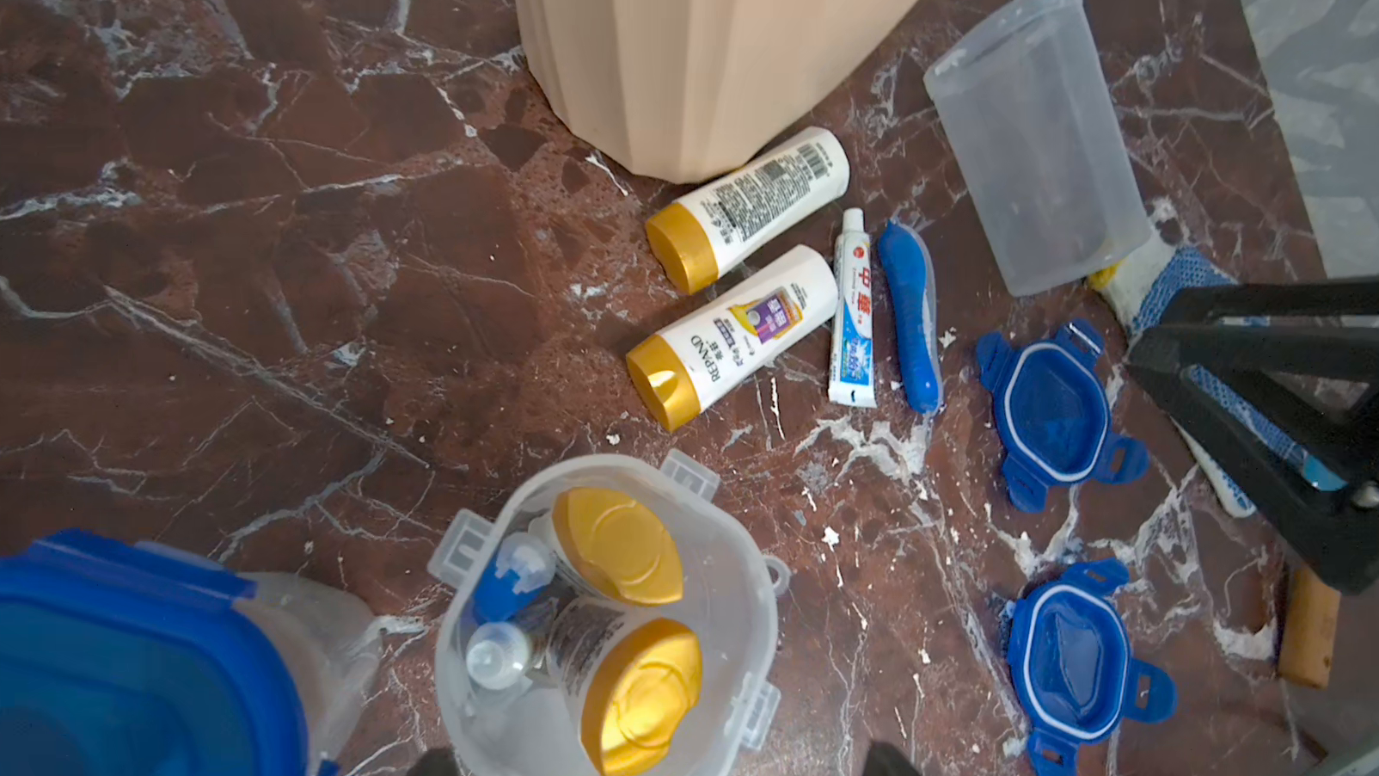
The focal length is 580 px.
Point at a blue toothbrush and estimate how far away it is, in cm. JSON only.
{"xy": [911, 319], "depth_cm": 33.2}
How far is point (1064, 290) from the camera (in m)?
0.390
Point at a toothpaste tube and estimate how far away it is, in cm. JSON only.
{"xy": [854, 319], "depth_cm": 32.0}
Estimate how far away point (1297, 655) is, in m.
0.384
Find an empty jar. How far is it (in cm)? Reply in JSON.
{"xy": [1033, 132], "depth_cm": 32.2}
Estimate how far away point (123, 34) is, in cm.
25.0
